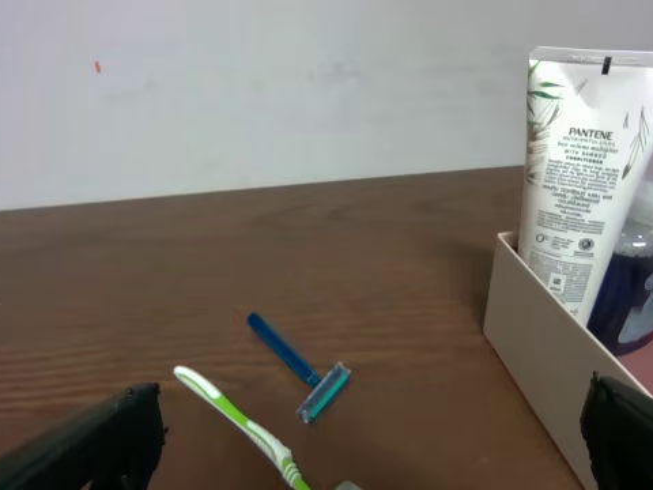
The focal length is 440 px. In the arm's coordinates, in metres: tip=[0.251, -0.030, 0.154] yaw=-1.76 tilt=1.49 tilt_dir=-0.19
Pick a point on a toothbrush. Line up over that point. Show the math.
Toothbrush: at (192, 380)
Where the gripper would land: below the image
Gap right in the image ~ -0.120 m
Gap up in the image ~ 0.150 m
Image right, in the arm's axes = (cos(yaw), sin(yaw)) = (cos(-1.76), sin(-1.76)) = (-0.188, -0.982)
Image up, in the arm's axes = (-sin(yaw), cos(yaw)) = (0.982, -0.188)
Move = gap right * image right + gap up * image up = -0.120 * (-0.188, -0.982) + 0.150 * (0.982, -0.188) = (0.170, 0.090) m
New position = tip + move = (0.251, -0.030) + (0.170, 0.090) = (0.421, 0.060) m
Length of the move = sqrt(0.170**2 + 0.090**2) = 0.192 m
Lined up already (within 0.02 m)? 0.192 >= 0.02, so no
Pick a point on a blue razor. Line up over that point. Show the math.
Blue razor: at (328, 387)
Where the gripper would land: below the image
Gap right in the image ~ -0.026 m
Gap up in the image ~ 0.145 m
Image right, in the arm's axes = (cos(yaw), sin(yaw)) = (cos(-1.76), sin(-1.76)) = (-0.188, -0.982)
Image up, in the arm's axes = (-sin(yaw), cos(yaw)) = (0.982, -0.188)
Move = gap right * image right + gap up * image up = -0.026 * (-0.188, -0.982) + 0.145 * (0.982, -0.188) = (0.147, -0.002) m
New position = tip + move = (0.251, -0.030) + (0.147, -0.002) = (0.398, -0.032) m
Length of the move = sqrt(0.147**2 + (-0.002)**2) = 0.147 m
Lined up already (within 0.02 m)? 0.147 >= 0.02, so no
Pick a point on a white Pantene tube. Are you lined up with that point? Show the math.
White Pantene tube: at (603, 94)
Where the gripper would land: below the image
Gap right in the image ~ 0.122 m
Gap up in the image ~ 0.169 m
Image right, in the arm's axes = (cos(yaw), sin(yaw)) = (cos(-1.76), sin(-1.76)) = (-0.188, -0.982)
Image up, in the arm's axes = (-sin(yaw), cos(yaw)) = (0.982, -0.188)
Move = gap right * image right + gap up * image up = 0.122 * (-0.188, -0.982) + 0.169 * (0.982, -0.188) = (0.143, -0.152) m
New position = tip + move = (0.251, -0.030) + (0.143, -0.152) = (0.394, -0.182) m
Length of the move = sqrt(0.143**2 + (-0.152)**2) = 0.209 m
Lined up (within 0.02 m)? 0.209 >= 0.02, so no
